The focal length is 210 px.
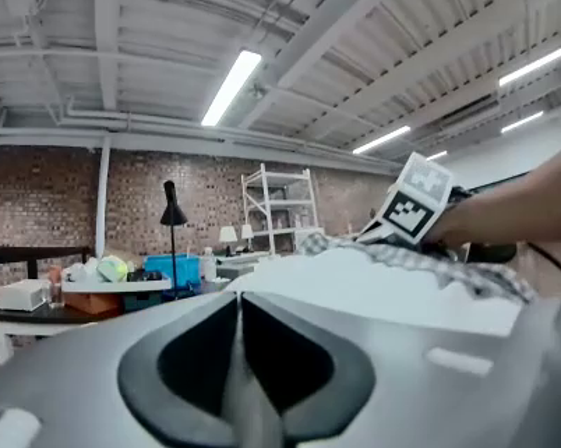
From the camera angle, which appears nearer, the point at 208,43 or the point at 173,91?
the point at 208,43

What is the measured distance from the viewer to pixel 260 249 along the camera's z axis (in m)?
3.34

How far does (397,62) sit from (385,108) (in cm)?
120.7

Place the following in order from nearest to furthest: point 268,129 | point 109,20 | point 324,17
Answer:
1. point 109,20
2. point 324,17
3. point 268,129

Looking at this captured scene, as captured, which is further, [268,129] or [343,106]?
[268,129]

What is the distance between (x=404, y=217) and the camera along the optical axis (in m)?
0.27

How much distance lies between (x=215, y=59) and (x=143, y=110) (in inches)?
55.32

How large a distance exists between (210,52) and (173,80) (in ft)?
2.04

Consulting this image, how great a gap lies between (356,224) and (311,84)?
10.931ft

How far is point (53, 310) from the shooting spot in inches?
18.72

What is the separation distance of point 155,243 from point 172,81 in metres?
2.13

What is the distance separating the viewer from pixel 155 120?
214.7cm

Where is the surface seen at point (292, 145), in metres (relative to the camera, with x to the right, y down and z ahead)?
(0.254, -1.436, 3.783)

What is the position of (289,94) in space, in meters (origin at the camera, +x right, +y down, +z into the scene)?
(0.165, -1.548, 2.279)

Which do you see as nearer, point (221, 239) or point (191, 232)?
point (221, 239)

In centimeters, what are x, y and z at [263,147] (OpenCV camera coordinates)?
(-28.7, -139.2, 367.3)

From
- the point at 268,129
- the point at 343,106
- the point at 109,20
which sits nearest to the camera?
the point at 109,20

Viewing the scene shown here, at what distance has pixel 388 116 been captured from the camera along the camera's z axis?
3787 mm

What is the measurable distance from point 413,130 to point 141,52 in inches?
207.03

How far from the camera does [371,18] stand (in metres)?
1.58

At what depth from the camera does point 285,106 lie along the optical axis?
3.03 m

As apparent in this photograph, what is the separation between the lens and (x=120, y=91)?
1.83 metres

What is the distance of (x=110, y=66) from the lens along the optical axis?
1238 millimetres
